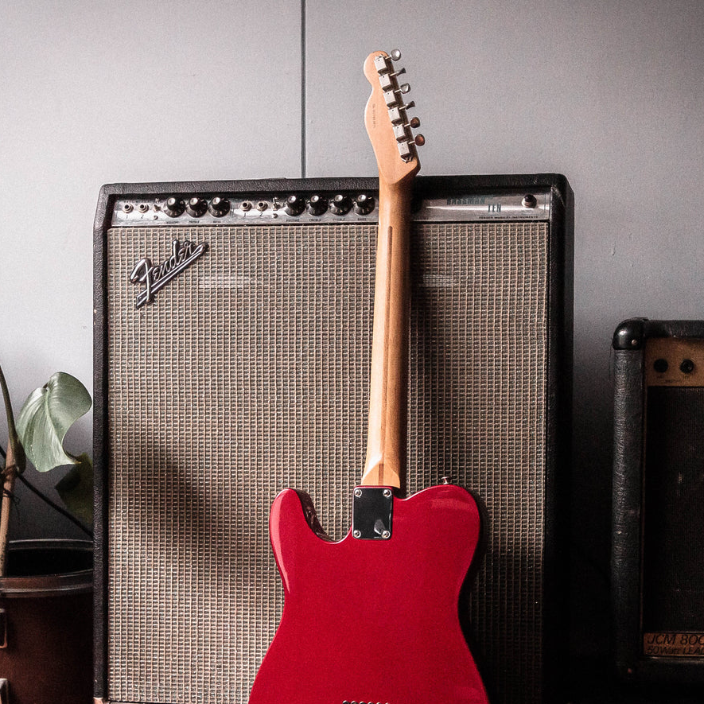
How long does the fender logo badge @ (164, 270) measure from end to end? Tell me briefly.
Around 0.12 m long.
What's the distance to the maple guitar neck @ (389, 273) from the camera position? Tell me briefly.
Estimated at 1.61 m.
